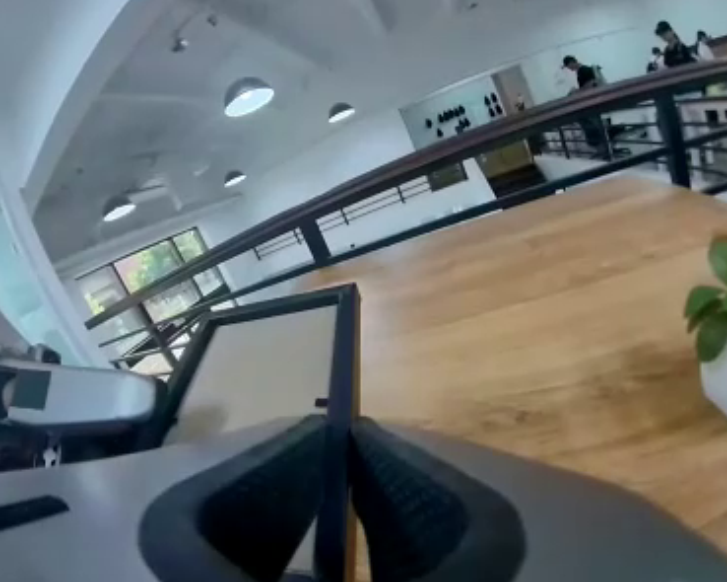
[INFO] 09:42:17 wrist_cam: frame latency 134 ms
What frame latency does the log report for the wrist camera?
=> The log reports a frame latency of 134 ms.
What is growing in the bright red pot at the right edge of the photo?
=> The pot is white, not red, and it holds a plant with green leaves.
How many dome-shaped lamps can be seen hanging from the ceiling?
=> Four
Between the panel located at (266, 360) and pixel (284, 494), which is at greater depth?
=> The panel located at (266, 360)
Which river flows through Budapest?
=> The Danube
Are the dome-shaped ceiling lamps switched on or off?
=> Switched on
